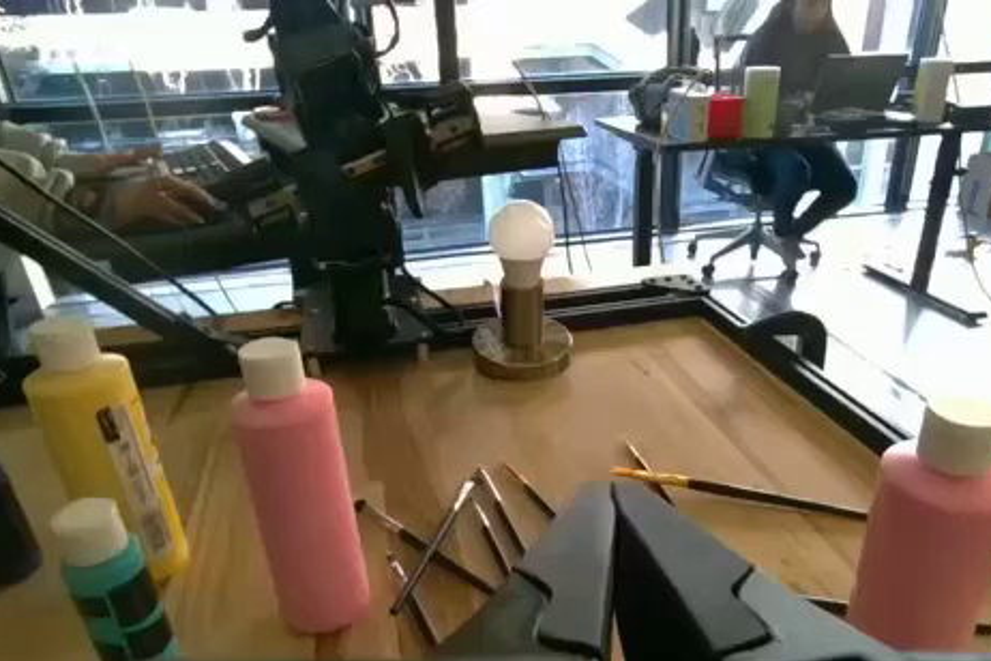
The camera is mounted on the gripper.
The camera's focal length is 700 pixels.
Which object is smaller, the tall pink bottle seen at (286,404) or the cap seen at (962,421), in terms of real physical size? The cap.
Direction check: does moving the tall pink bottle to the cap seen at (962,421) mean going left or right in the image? Right.
